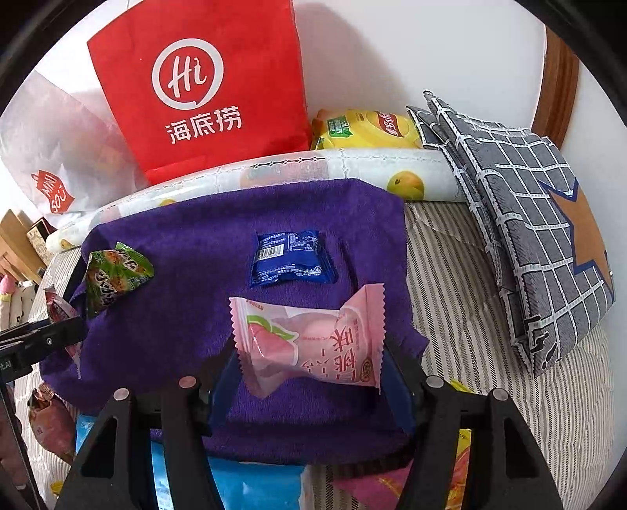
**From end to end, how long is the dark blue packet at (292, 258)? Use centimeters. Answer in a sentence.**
End to end, the dark blue packet at (292, 258) spans about 6 centimeters.

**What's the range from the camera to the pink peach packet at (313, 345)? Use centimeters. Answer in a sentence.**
From the lens, the pink peach packet at (313, 345) is about 9 centimeters away.

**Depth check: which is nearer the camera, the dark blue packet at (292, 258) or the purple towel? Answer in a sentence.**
In this photo, of the dark blue packet at (292, 258) and the purple towel, the one closer to the camera is the dark blue packet.

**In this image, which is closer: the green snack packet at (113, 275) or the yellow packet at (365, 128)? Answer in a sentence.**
Of the green snack packet at (113, 275) and the yellow packet at (365, 128), the shallower in depth is the green snack packet.

